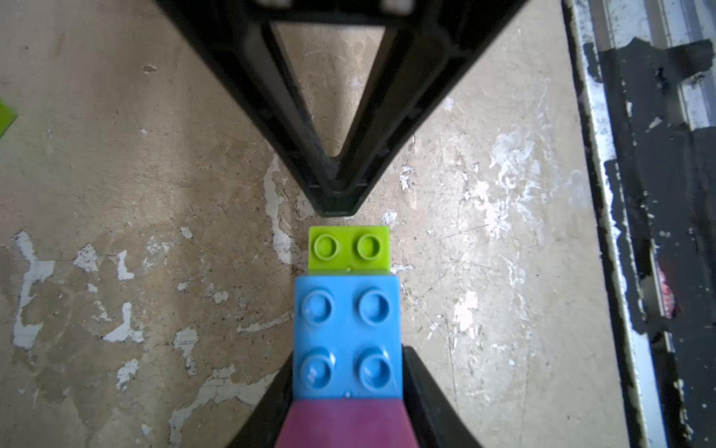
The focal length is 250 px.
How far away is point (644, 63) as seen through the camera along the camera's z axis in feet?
0.457

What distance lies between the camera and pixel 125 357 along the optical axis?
5.29 inches

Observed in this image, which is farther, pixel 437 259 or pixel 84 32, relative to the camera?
pixel 84 32

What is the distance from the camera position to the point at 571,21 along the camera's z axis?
5.78 inches

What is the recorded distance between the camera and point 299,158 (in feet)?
0.258

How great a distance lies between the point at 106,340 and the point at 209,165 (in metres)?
0.104

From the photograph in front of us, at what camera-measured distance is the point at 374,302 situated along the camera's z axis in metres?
0.074

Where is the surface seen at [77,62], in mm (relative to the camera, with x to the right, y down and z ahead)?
(-176, -93, 159)

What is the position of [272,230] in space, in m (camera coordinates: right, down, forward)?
(-0.046, 0.006, 0.139)

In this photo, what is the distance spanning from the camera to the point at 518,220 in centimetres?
13.4

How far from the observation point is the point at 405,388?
8.0 cm

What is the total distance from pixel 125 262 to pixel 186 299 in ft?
0.136

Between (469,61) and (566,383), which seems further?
(566,383)

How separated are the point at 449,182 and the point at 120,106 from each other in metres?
0.201

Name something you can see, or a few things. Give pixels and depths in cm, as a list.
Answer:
- light-blue brick [347, 337]: 7.3 cm
- lime brick [349, 248]: 9.4 cm
- pink brick [345, 423]: 6.2 cm

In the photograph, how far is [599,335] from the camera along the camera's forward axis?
125mm

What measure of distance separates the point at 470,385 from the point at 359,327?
90mm
